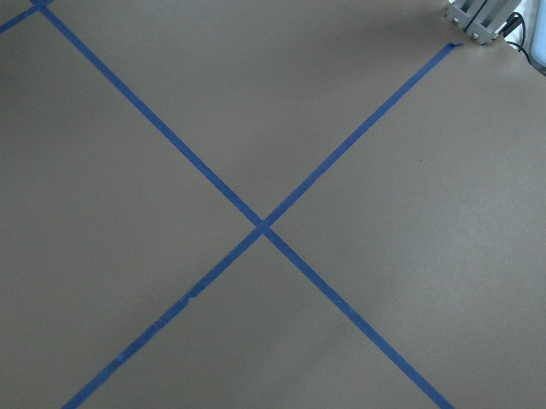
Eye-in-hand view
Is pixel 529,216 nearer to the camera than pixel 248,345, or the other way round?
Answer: pixel 248,345
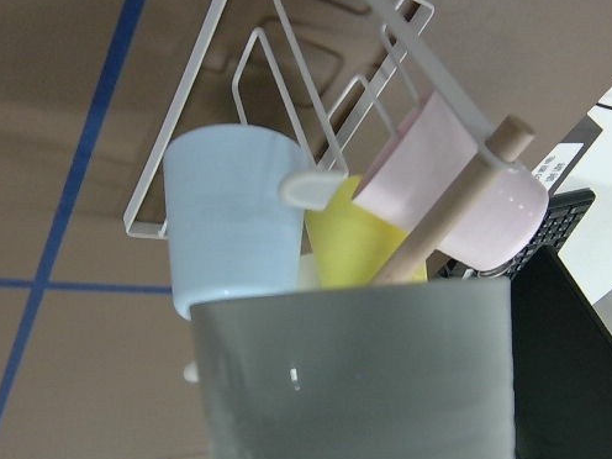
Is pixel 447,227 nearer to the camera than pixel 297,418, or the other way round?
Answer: pixel 297,418
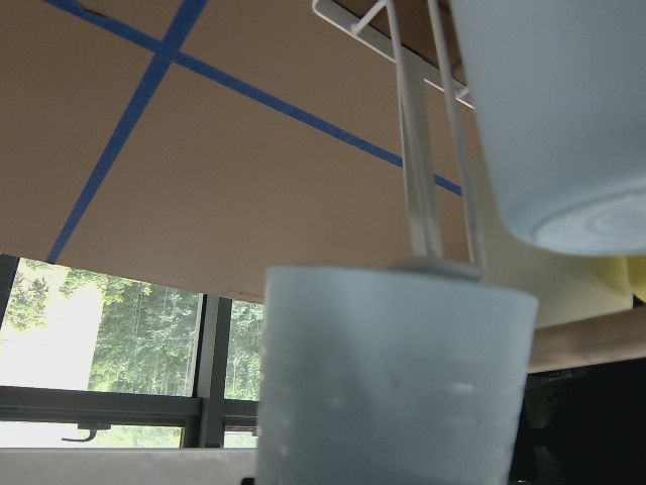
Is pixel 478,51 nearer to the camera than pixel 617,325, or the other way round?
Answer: pixel 478,51
